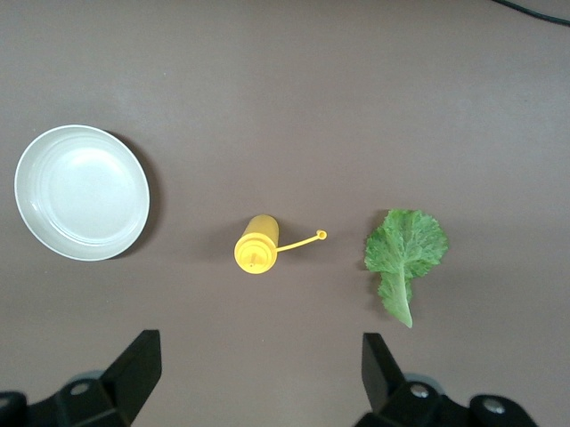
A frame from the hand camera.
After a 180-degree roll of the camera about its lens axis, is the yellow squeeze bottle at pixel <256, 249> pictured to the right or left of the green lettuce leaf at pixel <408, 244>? Right
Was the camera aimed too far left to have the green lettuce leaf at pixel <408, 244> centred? Yes
